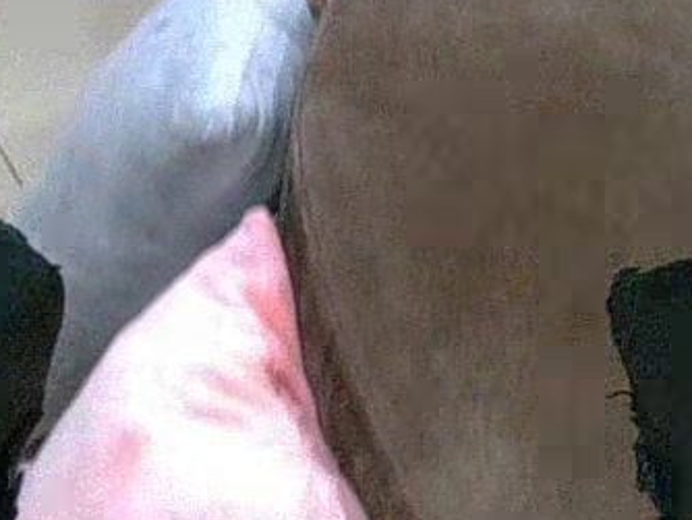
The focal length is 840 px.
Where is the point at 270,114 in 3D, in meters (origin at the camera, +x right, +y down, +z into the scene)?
(-0.040, -0.076, 0.435)

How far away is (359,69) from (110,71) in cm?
17.2

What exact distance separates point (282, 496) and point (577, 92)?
9.10 inches

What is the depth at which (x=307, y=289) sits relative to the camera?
1.257ft

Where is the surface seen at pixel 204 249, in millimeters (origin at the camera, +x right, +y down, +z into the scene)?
(-78, -6, 458)

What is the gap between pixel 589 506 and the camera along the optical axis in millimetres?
283

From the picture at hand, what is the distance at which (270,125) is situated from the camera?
0.433 metres

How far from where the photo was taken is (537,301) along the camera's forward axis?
1.079 ft

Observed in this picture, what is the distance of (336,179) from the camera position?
1.281 ft

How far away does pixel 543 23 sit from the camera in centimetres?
44.6

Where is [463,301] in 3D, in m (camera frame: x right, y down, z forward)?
(0.045, 0.016, 0.333)

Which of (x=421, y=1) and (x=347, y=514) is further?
(x=421, y=1)

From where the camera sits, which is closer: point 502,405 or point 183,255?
point 502,405

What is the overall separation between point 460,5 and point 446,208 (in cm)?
15.5

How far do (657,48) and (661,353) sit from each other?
0.383 m

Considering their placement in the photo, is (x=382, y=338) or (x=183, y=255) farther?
(x=183, y=255)

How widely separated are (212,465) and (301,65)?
0.227 meters

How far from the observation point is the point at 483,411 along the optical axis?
0.307m

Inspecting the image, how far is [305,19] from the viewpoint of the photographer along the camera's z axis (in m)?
0.498

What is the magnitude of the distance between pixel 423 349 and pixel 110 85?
0.904 feet

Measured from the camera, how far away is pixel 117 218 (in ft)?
1.527
